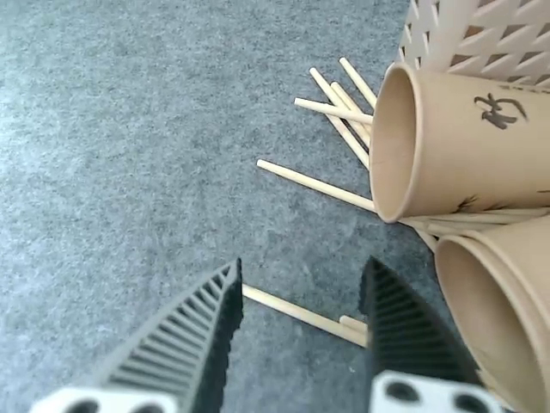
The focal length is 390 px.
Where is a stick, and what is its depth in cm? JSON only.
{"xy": [289, 309], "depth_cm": 19.5}
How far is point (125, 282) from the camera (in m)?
0.211
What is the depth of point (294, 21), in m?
0.297
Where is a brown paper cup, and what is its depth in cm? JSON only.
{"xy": [461, 144], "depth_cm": 15.6}
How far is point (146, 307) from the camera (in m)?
0.204
